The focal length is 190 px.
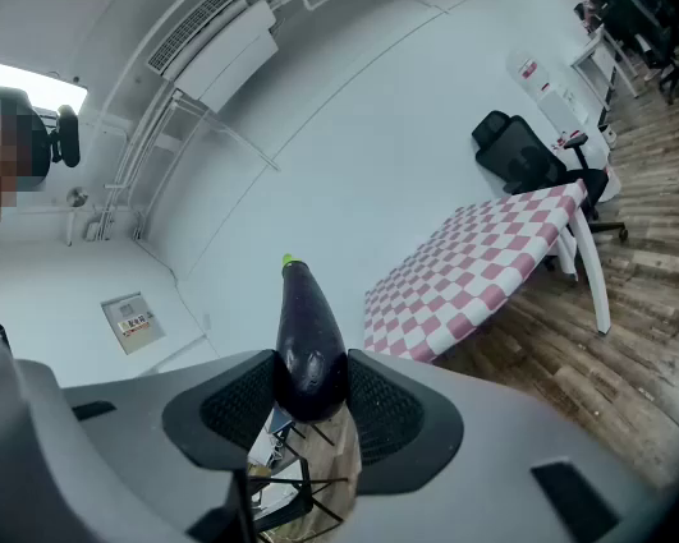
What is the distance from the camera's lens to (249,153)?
4.546 ft

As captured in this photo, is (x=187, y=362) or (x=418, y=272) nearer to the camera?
(x=418, y=272)

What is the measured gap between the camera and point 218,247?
160.0 cm

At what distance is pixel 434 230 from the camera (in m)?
1.358

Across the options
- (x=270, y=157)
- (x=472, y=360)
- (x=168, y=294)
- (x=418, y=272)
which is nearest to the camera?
(x=418, y=272)

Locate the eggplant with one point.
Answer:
(308, 340)

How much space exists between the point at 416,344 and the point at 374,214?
3.403ft

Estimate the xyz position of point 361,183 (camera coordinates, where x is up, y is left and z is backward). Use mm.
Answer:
(653, -174, -1353)

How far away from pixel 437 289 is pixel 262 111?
1902 mm

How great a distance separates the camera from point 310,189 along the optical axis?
55.23 inches

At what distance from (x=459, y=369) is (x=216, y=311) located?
7.185 ft

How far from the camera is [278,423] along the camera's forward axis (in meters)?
1.303

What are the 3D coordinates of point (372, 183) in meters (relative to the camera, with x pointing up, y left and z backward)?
(0.647, -0.258, -1.342)

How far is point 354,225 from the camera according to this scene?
4.669 ft

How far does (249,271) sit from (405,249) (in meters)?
1.317

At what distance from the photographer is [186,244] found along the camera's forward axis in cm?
164.3

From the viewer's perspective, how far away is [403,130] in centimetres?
122.7
